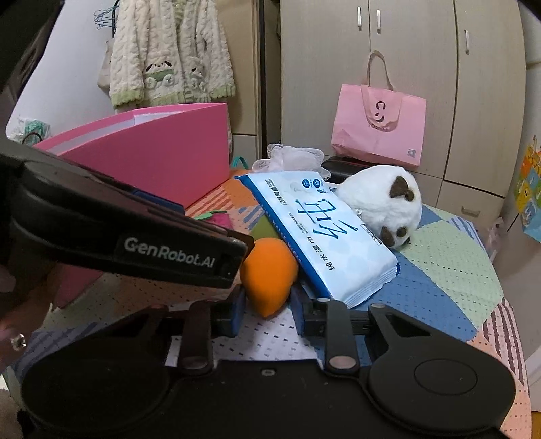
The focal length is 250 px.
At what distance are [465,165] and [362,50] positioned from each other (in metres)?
0.60

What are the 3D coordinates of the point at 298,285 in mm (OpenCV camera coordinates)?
(18, 29, 139)

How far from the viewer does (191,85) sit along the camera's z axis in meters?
0.87

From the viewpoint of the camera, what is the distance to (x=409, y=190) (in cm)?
17.7

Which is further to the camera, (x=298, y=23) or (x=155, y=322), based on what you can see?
(x=298, y=23)

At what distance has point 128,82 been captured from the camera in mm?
660

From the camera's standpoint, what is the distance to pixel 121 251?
2.42 inches

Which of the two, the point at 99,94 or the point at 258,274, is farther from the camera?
the point at 99,94

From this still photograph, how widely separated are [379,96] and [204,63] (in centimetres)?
73.1

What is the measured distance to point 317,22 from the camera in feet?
2.27

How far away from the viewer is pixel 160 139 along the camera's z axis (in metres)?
0.22

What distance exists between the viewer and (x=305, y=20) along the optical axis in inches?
27.61

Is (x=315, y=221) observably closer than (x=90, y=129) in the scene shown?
Yes

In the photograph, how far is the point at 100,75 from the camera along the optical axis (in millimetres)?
971

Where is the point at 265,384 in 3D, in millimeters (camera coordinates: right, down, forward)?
(0, 36, 52)

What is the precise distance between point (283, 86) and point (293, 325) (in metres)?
0.99

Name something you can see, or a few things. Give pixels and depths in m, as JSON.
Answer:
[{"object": "blue-and-white wet wipes pack", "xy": [321, 233], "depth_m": 0.166}, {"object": "fluffy cream garment", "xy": [172, 51], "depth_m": 0.731}, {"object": "orange soft toy", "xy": [269, 274], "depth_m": 0.136}, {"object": "white plush animal", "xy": [384, 201], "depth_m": 0.182}]

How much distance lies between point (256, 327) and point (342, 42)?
99.4 cm
